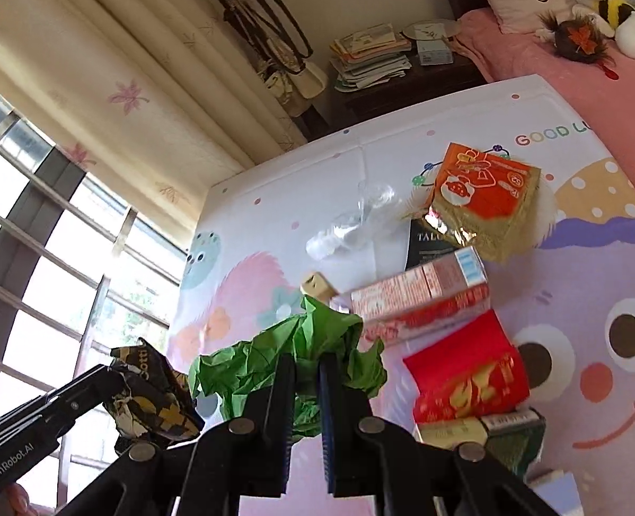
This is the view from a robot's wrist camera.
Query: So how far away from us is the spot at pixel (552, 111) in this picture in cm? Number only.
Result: 33.5
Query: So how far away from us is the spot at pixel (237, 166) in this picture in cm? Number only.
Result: 64.0
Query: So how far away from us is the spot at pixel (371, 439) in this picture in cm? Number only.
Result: 7.0
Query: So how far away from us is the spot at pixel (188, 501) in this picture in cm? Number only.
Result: 4.7
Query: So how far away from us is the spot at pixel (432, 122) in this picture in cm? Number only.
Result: 43.5
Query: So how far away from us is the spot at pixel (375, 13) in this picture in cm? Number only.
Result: 99.1
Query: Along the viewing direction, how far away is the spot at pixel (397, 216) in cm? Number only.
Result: 37.6
